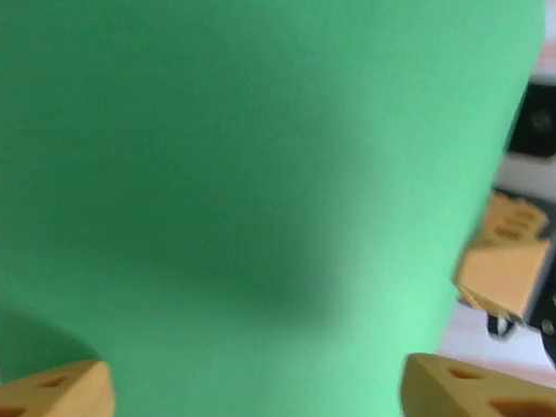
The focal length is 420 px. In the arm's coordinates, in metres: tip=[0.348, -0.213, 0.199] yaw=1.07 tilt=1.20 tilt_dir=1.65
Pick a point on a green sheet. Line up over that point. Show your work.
Green sheet: at (242, 158)
Going straight down, the gripper lands at: (171, 362)
Offset right in the picture ~ 0.000 m
Offset up in the picture ~ 0.049 m
Picture right, in the arm's axes = (cos(yaw), sin(yaw)) = (cos(1.07), sin(1.07)) = (0.480, 0.877)
Picture up, in the arm's axes = (-sin(yaw), cos(yaw)) = (-0.877, 0.480)
Move = offset right * picture right + offset up * picture up = 0.000 * (0.480, 0.877) + 0.049 * (-0.877, 0.480) = (-0.043, 0.024) m
Target = tip + move = (0.348, -0.213) + (-0.043, 0.024) = (0.305, -0.189) m
Distance to move = sqrt((-0.043)**2 + 0.024**2) = 0.049 m
Lined up before moving (within 0.02 m)? 0.049 >= 0.02, so no
